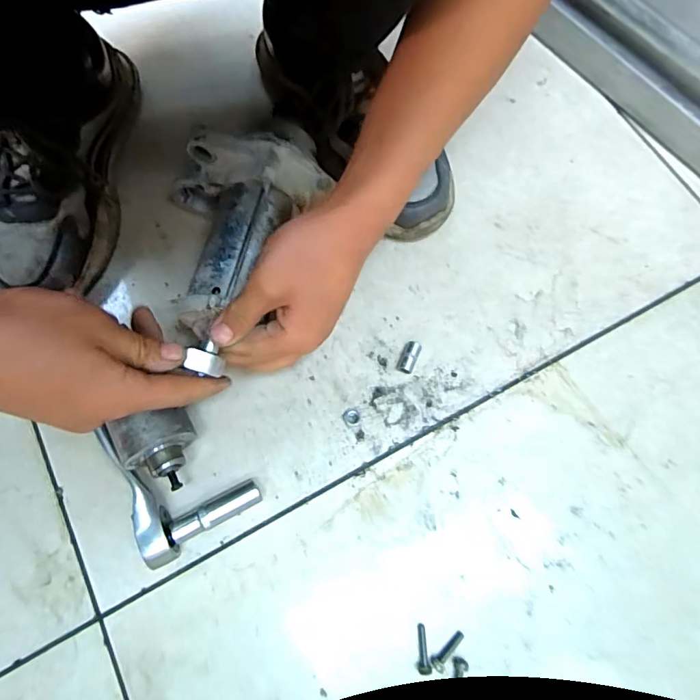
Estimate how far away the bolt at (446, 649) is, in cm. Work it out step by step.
Edges: (460, 631), (433, 668)
Physical size ≈ 3.1 cm
Size in the image = √((460 − 433)² + (668 − 631)²) = 46 px
Focal length ≈ 460 px
Depth = focal length × physical size / size in the image = 460 × 3.1 / 46 = 31.0 cm
